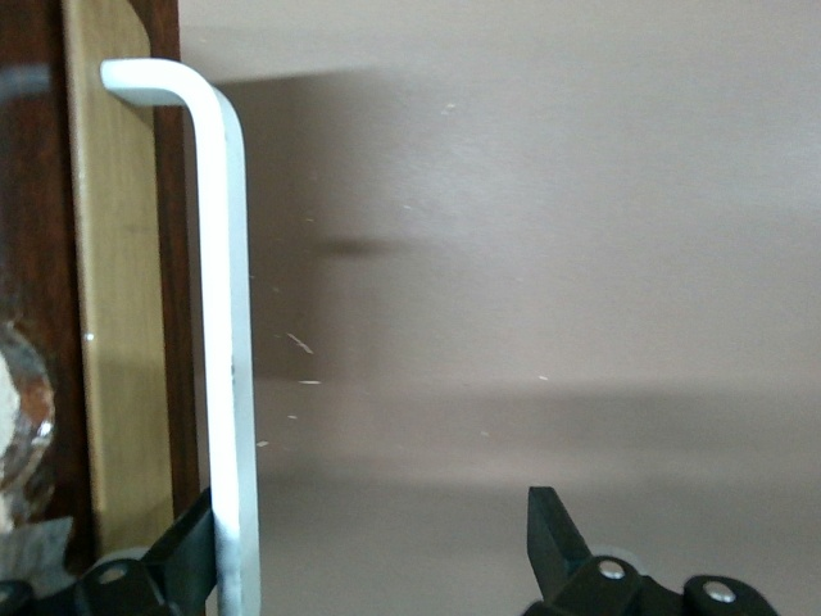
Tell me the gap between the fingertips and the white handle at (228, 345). 7.5 cm.
